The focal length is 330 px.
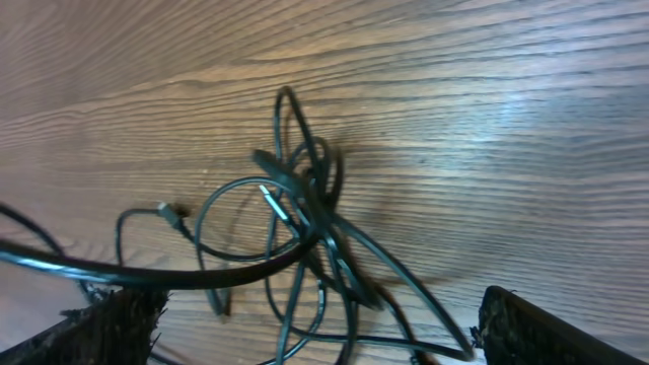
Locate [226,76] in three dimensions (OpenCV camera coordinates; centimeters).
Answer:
(-7.5, -8.2, 25.8)

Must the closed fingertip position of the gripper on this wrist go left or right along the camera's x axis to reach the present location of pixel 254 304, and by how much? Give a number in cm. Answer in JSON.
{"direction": "left", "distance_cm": 5.4}

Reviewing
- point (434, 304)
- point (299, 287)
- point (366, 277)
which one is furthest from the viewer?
point (299, 287)

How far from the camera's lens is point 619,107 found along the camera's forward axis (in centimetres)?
14.4

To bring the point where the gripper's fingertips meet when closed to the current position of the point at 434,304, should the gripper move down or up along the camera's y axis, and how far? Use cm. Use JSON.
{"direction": "down", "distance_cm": 3.8}

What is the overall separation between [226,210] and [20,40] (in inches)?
16.59

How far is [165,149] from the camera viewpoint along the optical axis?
30.3 centimetres

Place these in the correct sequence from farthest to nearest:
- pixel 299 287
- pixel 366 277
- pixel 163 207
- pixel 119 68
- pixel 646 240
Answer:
pixel 119 68, pixel 163 207, pixel 299 287, pixel 366 277, pixel 646 240

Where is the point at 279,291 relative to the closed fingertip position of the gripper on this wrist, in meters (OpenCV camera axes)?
(-0.032, 0.049, 0.155)

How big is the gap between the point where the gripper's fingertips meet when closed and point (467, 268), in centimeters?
11.9

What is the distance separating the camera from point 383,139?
19.9cm

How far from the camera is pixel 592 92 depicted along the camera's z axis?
14.8 centimetres

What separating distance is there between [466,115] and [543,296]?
0.100 meters

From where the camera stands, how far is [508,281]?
172 millimetres

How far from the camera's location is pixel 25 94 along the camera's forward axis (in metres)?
0.442

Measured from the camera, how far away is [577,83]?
151mm

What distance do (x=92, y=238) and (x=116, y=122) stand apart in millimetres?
147

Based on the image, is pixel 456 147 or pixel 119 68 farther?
pixel 119 68

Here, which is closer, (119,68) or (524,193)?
(524,193)

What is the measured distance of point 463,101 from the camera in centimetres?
17.5

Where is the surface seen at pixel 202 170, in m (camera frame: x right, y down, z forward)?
(-0.102, -0.008, 0.280)

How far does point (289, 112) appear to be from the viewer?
0.231 m

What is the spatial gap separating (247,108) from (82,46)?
0.837 ft

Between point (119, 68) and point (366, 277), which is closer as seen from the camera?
point (366, 277)

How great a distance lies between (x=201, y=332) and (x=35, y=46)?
1.368ft

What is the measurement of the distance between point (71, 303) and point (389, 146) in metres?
0.469

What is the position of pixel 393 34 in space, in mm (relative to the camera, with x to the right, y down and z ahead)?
(42, -85, 190)
